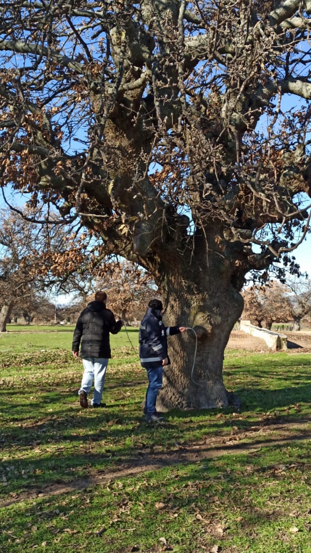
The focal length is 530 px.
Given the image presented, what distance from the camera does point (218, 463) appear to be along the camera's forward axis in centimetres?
643

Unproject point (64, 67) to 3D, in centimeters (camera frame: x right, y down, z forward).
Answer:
(-145, -334, 864)

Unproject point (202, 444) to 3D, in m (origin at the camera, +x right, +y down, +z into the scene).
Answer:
(0.66, 2.37, 7.30)

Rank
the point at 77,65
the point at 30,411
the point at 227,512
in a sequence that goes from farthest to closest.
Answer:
the point at 30,411 → the point at 77,65 → the point at 227,512

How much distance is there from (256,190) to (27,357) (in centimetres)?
1551

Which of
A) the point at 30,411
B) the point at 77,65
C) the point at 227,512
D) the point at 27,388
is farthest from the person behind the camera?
the point at 27,388

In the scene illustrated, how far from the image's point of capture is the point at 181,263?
9.38 meters

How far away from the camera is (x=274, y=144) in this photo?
8.44 metres

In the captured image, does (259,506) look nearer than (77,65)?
Yes

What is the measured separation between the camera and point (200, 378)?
9355 mm

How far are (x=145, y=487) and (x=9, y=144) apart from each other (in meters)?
4.86

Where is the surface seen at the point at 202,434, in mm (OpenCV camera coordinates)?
(705, 2374, 7764)

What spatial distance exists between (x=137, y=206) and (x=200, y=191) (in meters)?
1.09

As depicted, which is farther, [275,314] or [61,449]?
[275,314]

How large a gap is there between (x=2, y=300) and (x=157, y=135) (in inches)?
1254

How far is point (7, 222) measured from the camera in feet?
101

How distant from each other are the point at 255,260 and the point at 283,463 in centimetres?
375

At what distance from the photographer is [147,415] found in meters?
8.66

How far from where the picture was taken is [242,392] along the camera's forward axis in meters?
11.6

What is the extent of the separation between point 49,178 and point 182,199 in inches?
81.1

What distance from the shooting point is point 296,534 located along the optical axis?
4490mm

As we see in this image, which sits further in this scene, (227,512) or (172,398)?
(172,398)

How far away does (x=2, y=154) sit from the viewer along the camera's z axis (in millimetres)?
7995
